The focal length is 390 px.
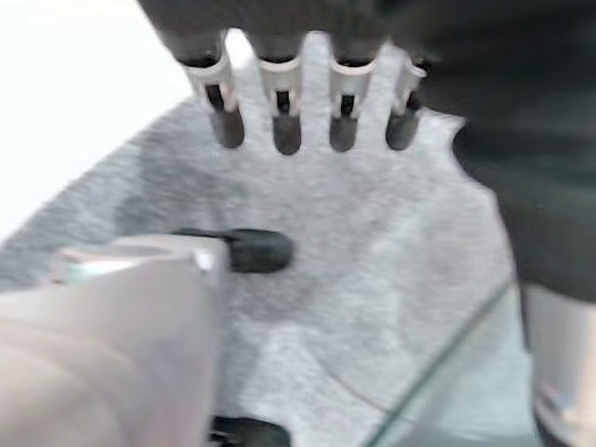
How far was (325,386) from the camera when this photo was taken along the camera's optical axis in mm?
658

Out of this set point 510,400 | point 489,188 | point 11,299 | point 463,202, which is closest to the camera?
point 489,188

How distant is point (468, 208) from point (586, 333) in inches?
26.57

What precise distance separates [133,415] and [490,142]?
13.8cm

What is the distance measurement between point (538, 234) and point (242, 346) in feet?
2.042

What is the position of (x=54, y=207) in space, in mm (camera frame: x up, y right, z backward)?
(22, -361, -596)

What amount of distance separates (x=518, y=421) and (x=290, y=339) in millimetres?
394

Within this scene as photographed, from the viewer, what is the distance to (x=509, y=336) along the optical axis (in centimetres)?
30.1

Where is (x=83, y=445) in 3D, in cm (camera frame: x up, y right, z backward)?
(-6.0, -5.7, -10.5)

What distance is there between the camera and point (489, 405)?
0.301m

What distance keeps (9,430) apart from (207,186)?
1.820 feet

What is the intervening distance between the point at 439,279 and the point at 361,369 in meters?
0.213

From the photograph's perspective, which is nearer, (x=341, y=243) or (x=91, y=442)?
(x=91, y=442)

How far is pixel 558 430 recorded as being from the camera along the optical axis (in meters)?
0.098

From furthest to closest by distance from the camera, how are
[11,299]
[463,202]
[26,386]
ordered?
[463,202] > [11,299] > [26,386]

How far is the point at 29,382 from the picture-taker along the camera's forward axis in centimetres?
10.7

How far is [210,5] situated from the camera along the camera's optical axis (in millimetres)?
85

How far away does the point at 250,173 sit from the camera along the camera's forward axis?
25.19 inches

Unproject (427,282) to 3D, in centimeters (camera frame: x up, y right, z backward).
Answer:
(-10.7, 23.2, -68.7)

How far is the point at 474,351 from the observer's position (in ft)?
0.976

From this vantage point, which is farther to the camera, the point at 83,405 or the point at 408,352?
the point at 408,352

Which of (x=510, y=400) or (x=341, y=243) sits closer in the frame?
(x=510, y=400)

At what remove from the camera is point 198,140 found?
628mm
